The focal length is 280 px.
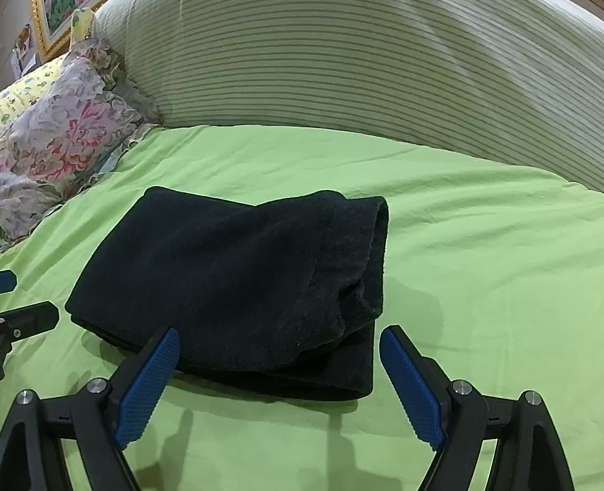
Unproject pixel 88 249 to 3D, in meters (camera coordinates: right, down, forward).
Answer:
(-0.264, 0.004, 0.281)

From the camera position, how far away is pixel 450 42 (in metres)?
0.23

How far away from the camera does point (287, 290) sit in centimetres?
15.8

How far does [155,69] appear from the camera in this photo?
39.0cm

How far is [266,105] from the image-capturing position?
0.38 metres

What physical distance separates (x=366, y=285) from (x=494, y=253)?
16.7 cm

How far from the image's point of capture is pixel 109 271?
196mm

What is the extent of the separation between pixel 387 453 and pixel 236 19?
483mm

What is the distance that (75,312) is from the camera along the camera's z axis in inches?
6.90

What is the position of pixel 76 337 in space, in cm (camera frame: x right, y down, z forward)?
(-22.5, 9.3, 20.8)

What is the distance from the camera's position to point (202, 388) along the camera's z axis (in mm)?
178

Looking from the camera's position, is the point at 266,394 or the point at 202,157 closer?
the point at 266,394

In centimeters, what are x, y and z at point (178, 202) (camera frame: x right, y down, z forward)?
(-10.9, -3.9, 23.3)

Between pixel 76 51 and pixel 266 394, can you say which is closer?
pixel 266 394

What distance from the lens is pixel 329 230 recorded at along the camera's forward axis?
16.8 cm

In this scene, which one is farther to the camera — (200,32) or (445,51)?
(200,32)

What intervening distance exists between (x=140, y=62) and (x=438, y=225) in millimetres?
549

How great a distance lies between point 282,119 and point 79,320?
0.36 meters

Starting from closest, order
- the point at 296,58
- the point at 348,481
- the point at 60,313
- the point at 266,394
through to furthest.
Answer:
the point at 348,481 → the point at 266,394 → the point at 60,313 → the point at 296,58

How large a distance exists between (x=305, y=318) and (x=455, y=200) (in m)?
0.22

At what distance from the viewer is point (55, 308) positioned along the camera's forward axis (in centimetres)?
12.3

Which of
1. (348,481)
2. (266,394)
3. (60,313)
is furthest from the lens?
(60,313)

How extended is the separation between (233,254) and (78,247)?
25.8 cm
